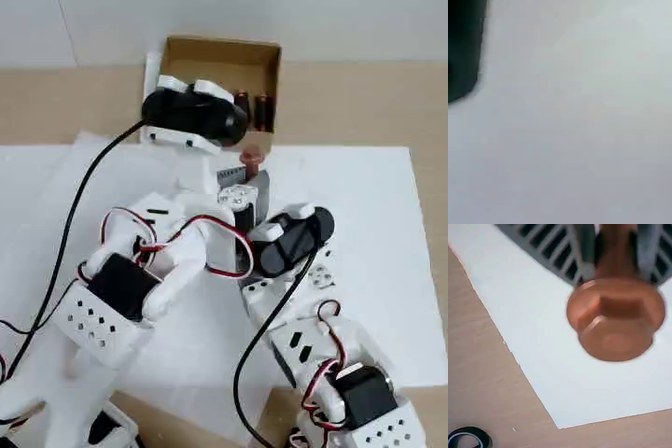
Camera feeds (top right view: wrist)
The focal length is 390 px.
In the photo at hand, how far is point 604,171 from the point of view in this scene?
0.664 feet

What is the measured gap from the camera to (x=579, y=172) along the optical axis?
20.4cm

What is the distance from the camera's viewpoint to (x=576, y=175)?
204 mm

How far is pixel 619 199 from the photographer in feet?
0.673

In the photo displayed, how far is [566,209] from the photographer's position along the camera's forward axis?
0.696 ft

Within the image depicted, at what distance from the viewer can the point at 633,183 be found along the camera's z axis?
0.663 ft
